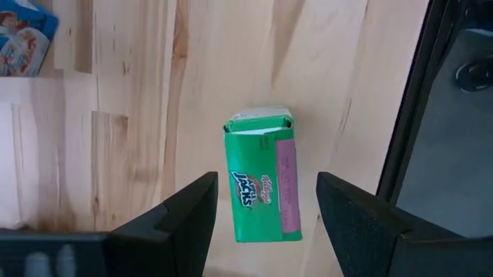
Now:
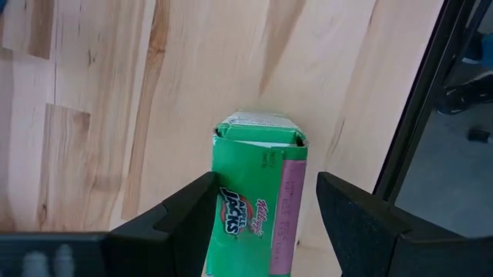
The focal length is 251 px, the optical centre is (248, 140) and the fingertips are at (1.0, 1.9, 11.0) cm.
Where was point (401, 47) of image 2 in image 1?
[397, 33]
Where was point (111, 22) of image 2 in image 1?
[139, 37]
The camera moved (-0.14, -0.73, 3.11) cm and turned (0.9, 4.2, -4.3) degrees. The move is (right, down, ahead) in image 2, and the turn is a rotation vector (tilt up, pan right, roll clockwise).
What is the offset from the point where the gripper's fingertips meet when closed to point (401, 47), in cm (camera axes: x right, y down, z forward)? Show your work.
Match in image 1: (397, 33)
Lens distortion: small
With the camera's turn undone = (397, 33) rotated by (-0.9, -4.2, 4.3) degrees = (379, 52)
Shift in x = 379 − 401 = -22 px
Pixels from centre = 379 − 248 = 131 px
Depth = (focal length × move right − pixels from centre × move ahead) ÷ shift = (251 × (-0.14) − 131 × 3.11) ÷ (-22) = (-35.14 − 407.41) ÷ (-22) = -442.55 ÷ (-22) = 20.1 cm
Right of the camera ≈ 12.5 cm
Down from the camera ≈ -7.6 cm
Offset = (right, down, depth) − fingertips = (12.5, -7.6, 20.1) − (1.0, 1.9, 11.0) = (11.5, -9.5, 9.1) cm
Would the fingertips close on that exact spot? no
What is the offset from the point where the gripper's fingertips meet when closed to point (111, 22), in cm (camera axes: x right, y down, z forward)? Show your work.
Match in image 1: (139, 37)
Lens distortion: small, but the parallax is too slight for a reliable depth
Estimated depth ≈ 21.7 cm
Right of the camera ≈ -12.0 cm
Down from the camera ≈ -10.4 cm
Offset = (right, down, depth) − fingertips = (-12.0, -10.4, 21.7) − (1.0, 1.9, 11.0) = (-13.0, -12.3, 10.7) cm
Would the fingertips close on that exact spot? no
